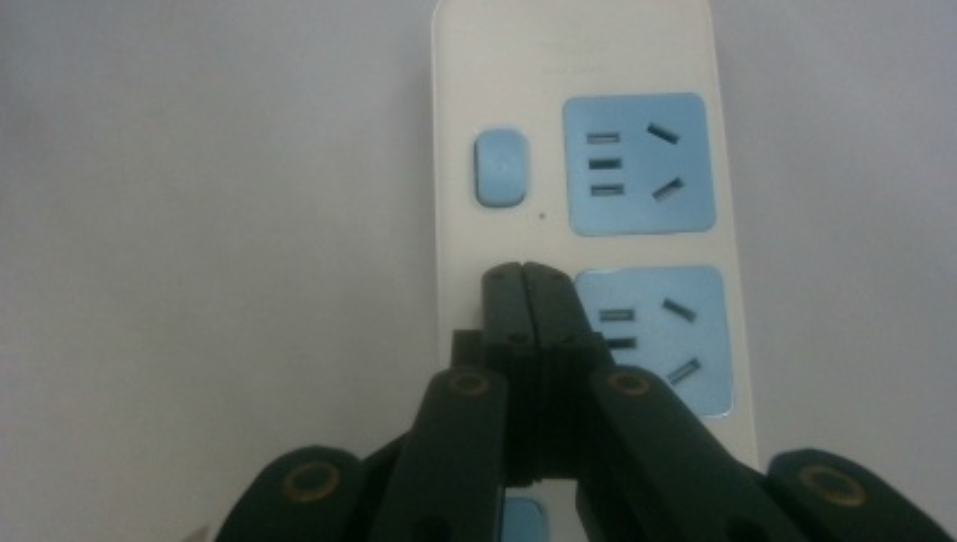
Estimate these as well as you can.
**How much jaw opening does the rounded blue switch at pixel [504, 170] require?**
~1.2cm

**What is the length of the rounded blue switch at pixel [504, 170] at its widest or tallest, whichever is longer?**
~1.9cm

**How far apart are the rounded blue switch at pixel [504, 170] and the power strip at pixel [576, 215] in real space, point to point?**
~2.0cm

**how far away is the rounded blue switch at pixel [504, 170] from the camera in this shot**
~11.6cm

